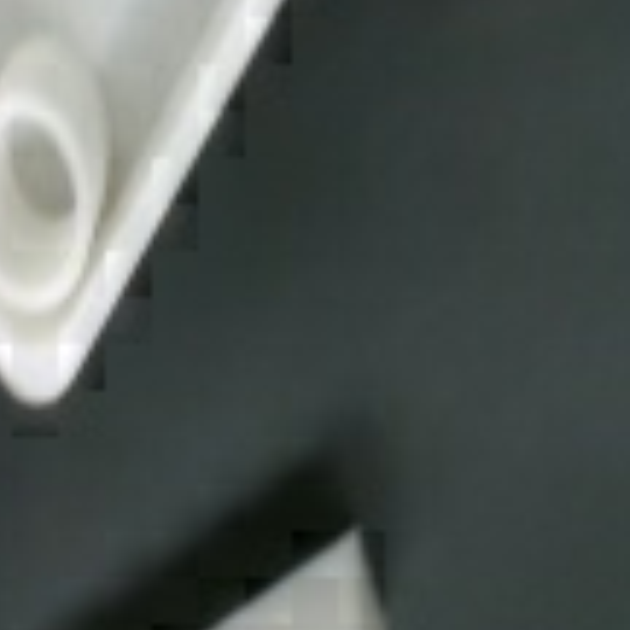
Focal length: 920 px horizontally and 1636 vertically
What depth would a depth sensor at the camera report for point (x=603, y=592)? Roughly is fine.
Around 285 mm
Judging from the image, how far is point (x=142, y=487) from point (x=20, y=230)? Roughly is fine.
Around 61 mm
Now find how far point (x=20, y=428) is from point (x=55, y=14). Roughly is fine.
Around 74 mm
